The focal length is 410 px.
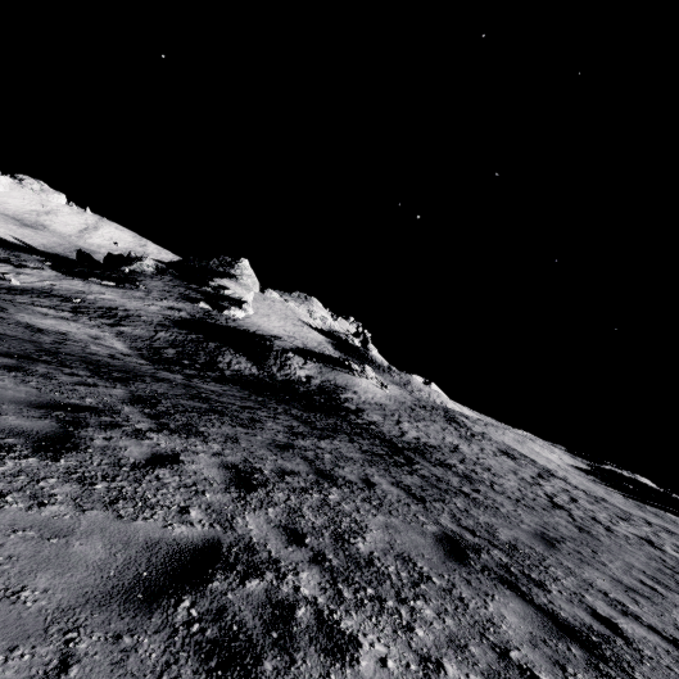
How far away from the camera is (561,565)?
6809mm

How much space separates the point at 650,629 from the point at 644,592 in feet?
8.31

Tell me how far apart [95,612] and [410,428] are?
25.9 meters

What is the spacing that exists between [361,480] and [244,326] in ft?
160

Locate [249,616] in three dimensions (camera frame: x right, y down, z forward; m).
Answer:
(-0.58, 1.81, 2.56)

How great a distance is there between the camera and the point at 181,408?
892 cm

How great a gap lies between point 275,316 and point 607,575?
226 feet

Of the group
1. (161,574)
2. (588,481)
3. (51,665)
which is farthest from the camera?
(588,481)

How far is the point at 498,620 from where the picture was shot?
3.82m

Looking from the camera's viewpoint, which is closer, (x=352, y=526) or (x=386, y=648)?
(x=386, y=648)

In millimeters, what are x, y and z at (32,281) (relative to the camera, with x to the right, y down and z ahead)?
(-26417, -4778, 36108)

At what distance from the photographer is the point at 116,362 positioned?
14345 millimetres

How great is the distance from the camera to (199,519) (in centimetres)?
372

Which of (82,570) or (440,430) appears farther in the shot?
(440,430)

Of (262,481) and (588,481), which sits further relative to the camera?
(588,481)

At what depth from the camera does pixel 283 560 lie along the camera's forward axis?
11.5 feet

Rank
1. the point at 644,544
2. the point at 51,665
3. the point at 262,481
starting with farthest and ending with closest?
the point at 644,544, the point at 262,481, the point at 51,665

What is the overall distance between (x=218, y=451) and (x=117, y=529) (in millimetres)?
3279

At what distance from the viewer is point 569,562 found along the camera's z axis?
7197 mm

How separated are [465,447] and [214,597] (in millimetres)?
26131

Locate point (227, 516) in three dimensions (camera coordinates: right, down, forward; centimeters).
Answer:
(-111, 178, 399)

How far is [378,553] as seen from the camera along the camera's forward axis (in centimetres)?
442

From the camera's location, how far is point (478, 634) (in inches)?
134
